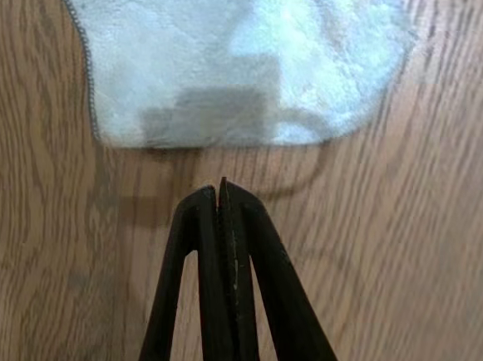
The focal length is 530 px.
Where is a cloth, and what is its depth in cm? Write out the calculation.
Pixel: (242, 17)
Edges: (81, 36), (411, 36)
Apparent size = 411 − 81 = 330 px
Physical size ≈ 17.3 cm
Depth = focal length × physical size / apparent size = 530 × 17.3 / 330 = 27.8 cm
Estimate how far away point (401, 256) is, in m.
0.34
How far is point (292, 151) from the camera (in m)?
0.32
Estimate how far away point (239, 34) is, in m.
0.27
